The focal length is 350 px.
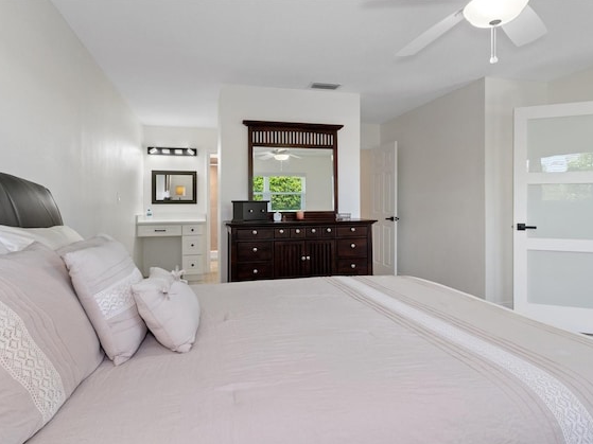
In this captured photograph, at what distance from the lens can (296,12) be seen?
2.44m

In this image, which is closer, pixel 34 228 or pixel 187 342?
pixel 187 342

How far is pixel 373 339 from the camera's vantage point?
110 cm

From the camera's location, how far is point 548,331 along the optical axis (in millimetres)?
1165

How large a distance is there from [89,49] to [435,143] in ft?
12.7

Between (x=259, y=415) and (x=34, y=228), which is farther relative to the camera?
(x=34, y=228)

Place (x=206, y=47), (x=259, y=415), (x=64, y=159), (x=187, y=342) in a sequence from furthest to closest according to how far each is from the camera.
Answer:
(x=206, y=47) > (x=64, y=159) > (x=187, y=342) > (x=259, y=415)

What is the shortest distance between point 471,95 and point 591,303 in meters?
2.35

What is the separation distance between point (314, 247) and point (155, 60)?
2.26 metres

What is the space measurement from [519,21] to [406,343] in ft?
6.38

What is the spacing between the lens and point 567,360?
0.93 meters

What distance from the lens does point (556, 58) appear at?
323cm

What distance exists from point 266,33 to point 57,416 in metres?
2.75

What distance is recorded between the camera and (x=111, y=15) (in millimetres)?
2483

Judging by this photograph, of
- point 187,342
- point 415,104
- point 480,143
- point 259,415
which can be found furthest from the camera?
point 415,104

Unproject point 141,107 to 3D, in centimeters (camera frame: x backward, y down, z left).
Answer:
(-471, -152, 205)

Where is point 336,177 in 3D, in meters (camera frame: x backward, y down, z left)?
(-4.08, -0.51, -0.47)

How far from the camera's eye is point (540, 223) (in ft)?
10.9

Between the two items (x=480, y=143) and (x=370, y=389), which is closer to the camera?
(x=370, y=389)

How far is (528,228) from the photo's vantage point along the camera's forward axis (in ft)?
10.9

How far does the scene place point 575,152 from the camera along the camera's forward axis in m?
3.18

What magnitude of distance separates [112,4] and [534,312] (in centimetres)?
426

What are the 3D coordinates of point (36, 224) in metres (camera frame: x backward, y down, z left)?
(-1.57, 0.01, 1.14)
